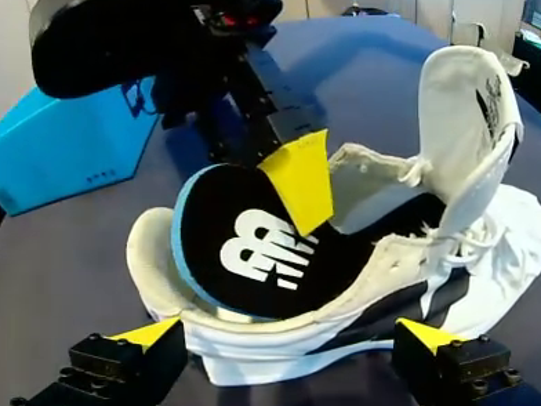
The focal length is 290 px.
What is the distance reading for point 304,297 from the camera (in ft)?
0.39

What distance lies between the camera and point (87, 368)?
56 mm

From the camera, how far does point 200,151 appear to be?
0.36 meters

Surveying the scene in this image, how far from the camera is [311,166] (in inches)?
4.43

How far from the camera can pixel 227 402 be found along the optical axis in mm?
163

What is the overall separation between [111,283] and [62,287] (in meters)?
0.07

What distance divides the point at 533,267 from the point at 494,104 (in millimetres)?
147

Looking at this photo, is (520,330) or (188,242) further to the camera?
(520,330)

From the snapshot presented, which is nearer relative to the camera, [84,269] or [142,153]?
[84,269]

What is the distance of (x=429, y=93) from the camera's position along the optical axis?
100 mm

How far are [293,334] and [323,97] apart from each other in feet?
1.19

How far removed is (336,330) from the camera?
117 mm

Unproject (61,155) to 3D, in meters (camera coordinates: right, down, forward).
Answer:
(-0.273, -0.064, 0.306)

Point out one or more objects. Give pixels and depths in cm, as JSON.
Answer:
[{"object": "tongue", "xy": [467, 109], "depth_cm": 8.7}]

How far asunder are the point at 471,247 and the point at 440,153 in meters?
0.05

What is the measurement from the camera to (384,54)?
499mm

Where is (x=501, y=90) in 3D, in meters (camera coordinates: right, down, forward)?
(0.068, -0.035, 0.062)

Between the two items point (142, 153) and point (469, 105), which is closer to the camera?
point (469, 105)
